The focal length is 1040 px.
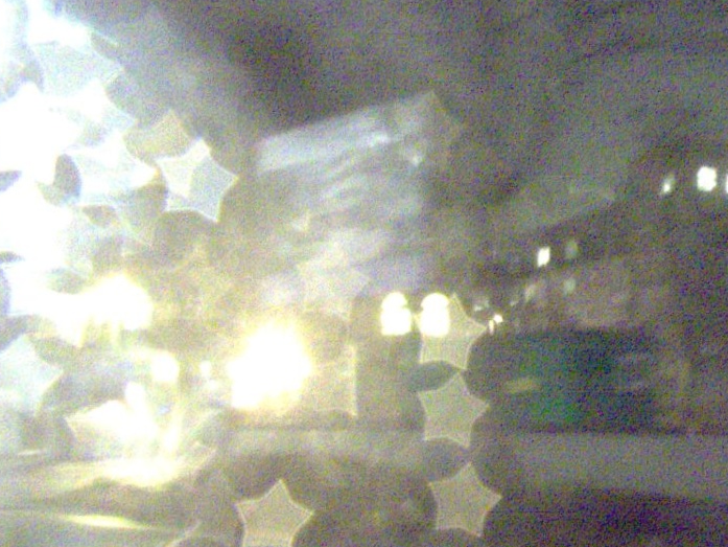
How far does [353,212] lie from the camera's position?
2049cm

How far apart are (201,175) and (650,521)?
32.4 m

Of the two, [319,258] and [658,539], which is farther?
[319,258]

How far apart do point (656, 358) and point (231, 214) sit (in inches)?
749

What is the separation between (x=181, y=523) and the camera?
14.2 metres

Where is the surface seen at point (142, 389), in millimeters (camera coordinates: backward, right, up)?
(-52648, -10641, -5632)

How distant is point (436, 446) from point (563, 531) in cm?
758

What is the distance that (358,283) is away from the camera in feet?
66.3

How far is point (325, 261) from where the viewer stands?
69.0 ft

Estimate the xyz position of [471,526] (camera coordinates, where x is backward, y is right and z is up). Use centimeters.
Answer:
(-1081, 114, -260)

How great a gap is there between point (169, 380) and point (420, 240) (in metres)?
33.1

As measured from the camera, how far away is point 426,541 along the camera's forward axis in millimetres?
11054

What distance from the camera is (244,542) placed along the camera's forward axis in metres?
12.8

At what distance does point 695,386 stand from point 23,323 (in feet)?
116

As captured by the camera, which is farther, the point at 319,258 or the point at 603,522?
the point at 319,258

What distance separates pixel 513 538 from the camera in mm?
10289

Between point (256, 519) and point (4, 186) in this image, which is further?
point (4, 186)

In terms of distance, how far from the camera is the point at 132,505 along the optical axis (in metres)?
17.1

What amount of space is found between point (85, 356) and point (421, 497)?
39220 millimetres

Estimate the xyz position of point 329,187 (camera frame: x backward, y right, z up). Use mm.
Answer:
(-20998, -604, 1595)

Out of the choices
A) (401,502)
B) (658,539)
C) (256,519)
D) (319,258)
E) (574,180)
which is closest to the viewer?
(658,539)

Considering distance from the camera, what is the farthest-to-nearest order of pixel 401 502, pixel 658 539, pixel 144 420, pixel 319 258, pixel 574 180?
1. pixel 144 420
2. pixel 319 258
3. pixel 401 502
4. pixel 574 180
5. pixel 658 539

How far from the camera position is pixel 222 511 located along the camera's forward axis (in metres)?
13.8
